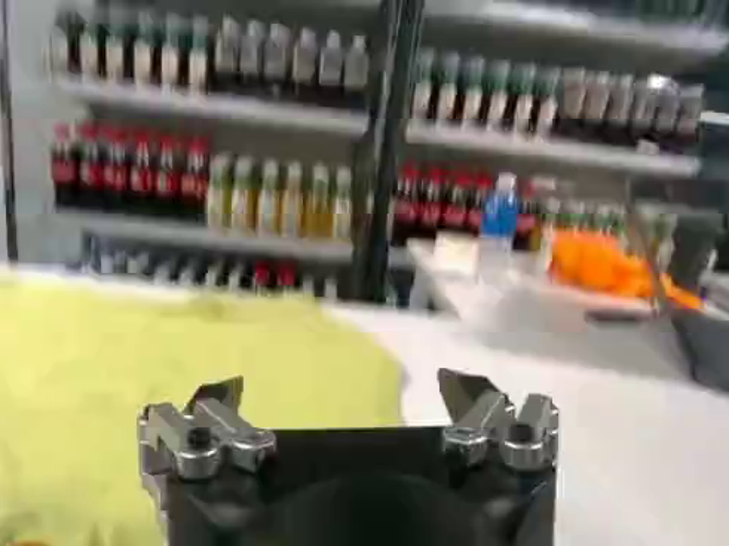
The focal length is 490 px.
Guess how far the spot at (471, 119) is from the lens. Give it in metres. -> It's roughly 1.4 meters from the lens.
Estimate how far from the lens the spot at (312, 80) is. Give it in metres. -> Maybe 1.4 meters.
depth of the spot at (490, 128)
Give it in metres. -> About 1.4 meters.
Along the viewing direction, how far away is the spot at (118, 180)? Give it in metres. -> Close to 1.3 meters.
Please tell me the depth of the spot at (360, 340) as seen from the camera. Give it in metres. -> It's 0.4 meters away.
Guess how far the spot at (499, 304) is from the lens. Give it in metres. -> I'd say 0.6 meters.
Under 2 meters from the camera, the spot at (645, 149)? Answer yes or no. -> yes
